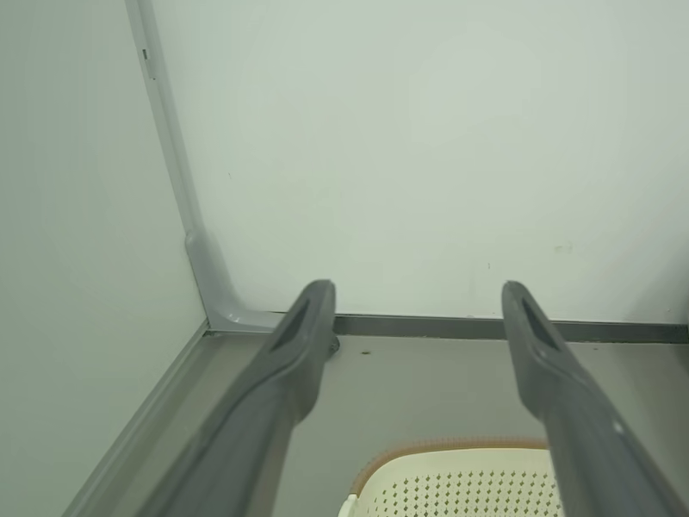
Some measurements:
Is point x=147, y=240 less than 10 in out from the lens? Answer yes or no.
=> No
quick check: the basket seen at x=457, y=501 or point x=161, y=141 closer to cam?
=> The basket seen at x=457, y=501
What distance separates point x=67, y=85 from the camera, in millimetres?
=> 503 mm
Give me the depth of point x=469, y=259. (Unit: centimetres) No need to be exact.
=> 73 cm
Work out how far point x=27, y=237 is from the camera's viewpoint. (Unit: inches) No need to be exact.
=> 18 in
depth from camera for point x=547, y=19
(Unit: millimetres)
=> 531 mm
